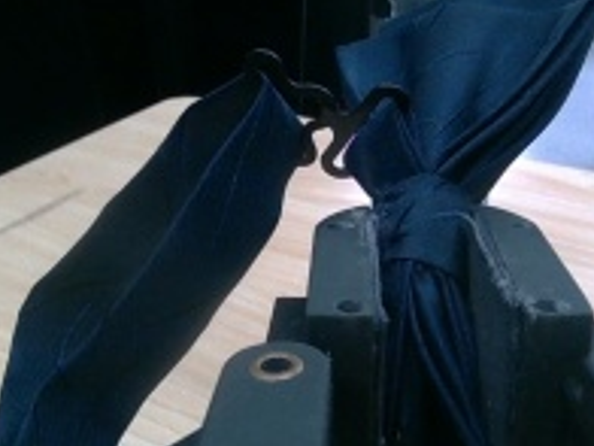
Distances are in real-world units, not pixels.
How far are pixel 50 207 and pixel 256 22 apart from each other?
41.58 inches

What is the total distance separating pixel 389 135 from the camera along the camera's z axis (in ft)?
0.409

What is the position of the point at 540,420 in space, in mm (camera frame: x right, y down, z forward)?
(29, 23, 74)

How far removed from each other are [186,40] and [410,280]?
148.7 centimetres

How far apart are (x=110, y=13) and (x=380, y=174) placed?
1.414 meters

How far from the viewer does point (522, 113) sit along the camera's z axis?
0.117 metres

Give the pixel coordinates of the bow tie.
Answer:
(471, 80)

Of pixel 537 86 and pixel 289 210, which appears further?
pixel 289 210

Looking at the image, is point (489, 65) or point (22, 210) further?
point (22, 210)

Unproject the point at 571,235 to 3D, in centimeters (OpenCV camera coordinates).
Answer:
(18.0, 0.8, 41.5)

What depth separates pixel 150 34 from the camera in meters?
1.510

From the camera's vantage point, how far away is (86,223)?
0.460 m

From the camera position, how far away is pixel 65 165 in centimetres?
54.4

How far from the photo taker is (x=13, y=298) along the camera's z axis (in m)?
0.390

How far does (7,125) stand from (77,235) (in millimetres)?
967

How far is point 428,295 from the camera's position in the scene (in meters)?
0.090

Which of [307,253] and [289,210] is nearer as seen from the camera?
[307,253]

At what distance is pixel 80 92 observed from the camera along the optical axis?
1.412 metres
